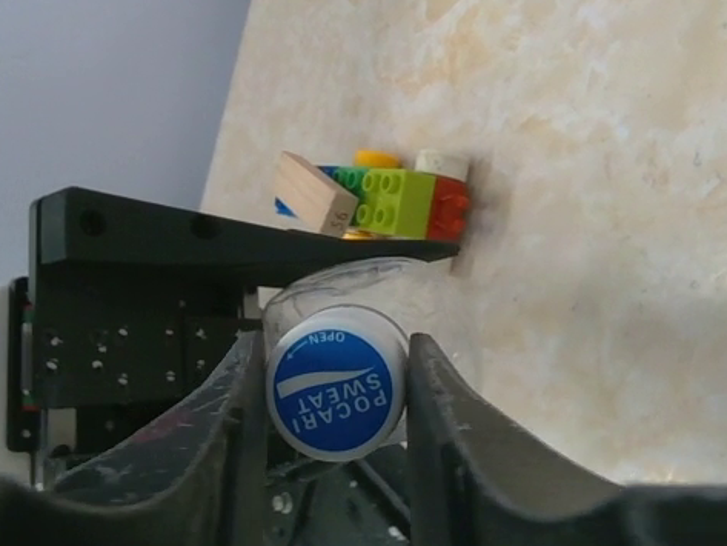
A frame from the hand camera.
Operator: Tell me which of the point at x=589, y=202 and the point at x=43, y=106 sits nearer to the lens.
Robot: point at x=589, y=202
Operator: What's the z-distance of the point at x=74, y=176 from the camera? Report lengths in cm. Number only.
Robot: 67.3
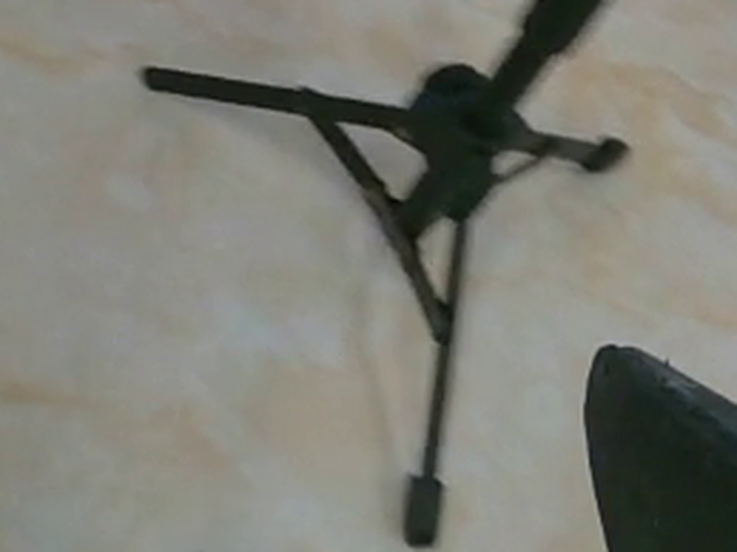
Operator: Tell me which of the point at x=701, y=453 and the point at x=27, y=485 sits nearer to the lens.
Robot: point at x=701, y=453
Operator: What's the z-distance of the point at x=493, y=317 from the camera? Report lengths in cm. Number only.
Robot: 44.8
